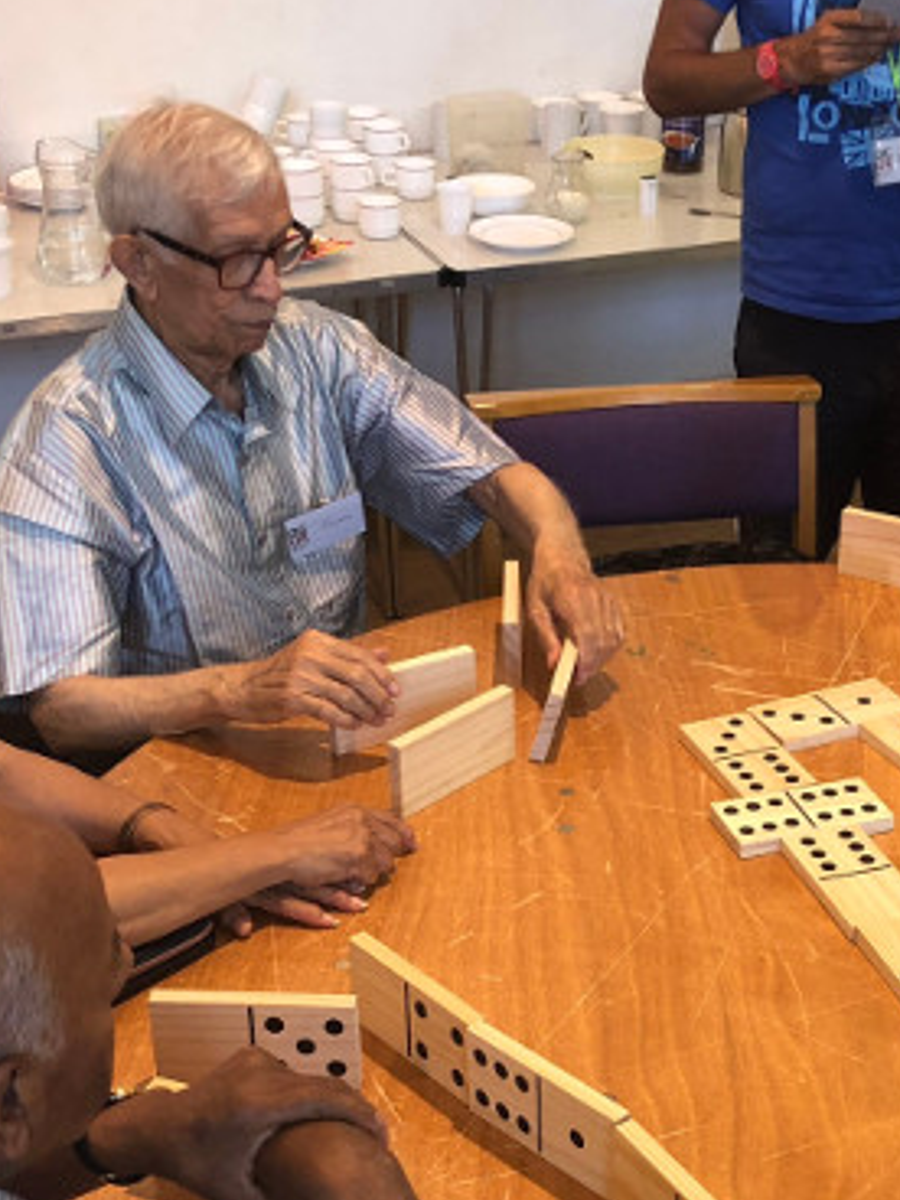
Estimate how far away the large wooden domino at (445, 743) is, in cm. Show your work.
Endpoints: (390, 784), (516, 715)
Physical size ≈ 16.1 cm
Size in the image = √((516 - 390)² + (784 - 715)²) = 144 px
Focal length ≈ 1880 px
Distance from the camera = focal length × physical size / size in the image = 1880 × 16.1 / 144 = 210.2 cm
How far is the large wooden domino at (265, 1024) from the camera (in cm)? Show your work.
Endpoints: (150, 1034), (361, 1041)
Physical size ≈ 18.5 cm
Size in the image = √((361 - 150)² + (1041 - 1034)²) = 211 px
Distance from the camera = focal length × physical size / size in the image = 1880 × 18.5 / 211 = 164.8 cm
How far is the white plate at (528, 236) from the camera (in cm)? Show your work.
Endpoints: (467, 233), (576, 233)
Physical size ≈ 24.0 cm
Size in the image = 576 - 467 = 109 px
Distance from the camera = focal length × physical size / size in the image = 1880 × 24.0 / 109 = 413.9 cm
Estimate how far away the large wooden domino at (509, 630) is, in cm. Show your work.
Endpoints: (511, 558), (508, 686)
Physical size ≈ 16.1 cm
Size in the image = √((511 - 508)² + (686 - 558)²) = 128 px
Distance from the camera = focal length × physical size / size in the image = 1880 × 16.1 / 128 = 236.5 cm
